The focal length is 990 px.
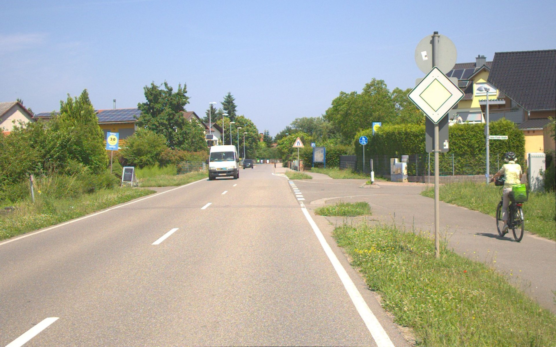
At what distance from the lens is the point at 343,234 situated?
1934cm

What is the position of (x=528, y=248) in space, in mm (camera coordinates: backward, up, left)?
(-18853, -1480, -4793)

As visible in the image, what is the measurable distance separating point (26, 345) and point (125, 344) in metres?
0.80

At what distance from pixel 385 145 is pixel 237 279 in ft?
176

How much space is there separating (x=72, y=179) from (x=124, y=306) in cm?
2633

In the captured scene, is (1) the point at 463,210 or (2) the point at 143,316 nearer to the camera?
(2) the point at 143,316

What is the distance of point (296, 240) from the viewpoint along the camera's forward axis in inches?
729

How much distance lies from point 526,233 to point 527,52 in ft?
160

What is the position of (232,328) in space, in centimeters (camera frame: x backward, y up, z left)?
(-881, -140, 39)

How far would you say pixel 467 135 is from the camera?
185ft

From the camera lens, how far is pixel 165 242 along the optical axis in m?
17.8

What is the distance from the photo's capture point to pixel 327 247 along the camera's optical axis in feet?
55.9

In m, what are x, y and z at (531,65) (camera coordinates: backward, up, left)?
(-65.18, 6.86, -16.77)

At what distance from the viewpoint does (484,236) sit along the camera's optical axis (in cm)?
2095

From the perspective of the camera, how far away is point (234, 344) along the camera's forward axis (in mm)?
8106

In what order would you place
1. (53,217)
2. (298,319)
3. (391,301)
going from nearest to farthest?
(298,319), (391,301), (53,217)

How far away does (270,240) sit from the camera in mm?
18521

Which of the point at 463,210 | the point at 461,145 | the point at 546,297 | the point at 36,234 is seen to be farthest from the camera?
the point at 461,145

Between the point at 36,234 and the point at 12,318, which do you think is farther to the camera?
the point at 36,234

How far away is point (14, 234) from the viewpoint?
19.9 metres

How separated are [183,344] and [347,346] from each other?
1.34 meters

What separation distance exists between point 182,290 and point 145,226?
11.1 metres

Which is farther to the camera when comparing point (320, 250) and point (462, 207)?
point (462, 207)
